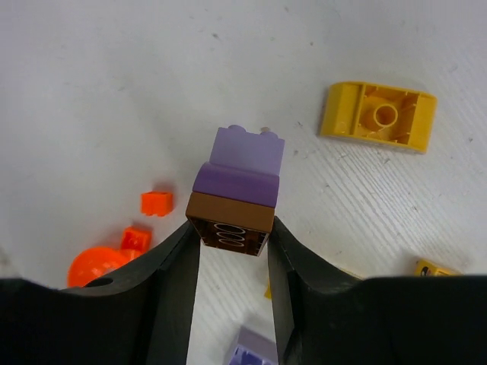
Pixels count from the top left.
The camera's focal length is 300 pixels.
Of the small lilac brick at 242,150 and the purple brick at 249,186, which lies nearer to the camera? purple brick
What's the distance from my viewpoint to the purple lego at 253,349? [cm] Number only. 18.7
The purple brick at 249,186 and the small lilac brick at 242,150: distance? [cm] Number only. 2.6
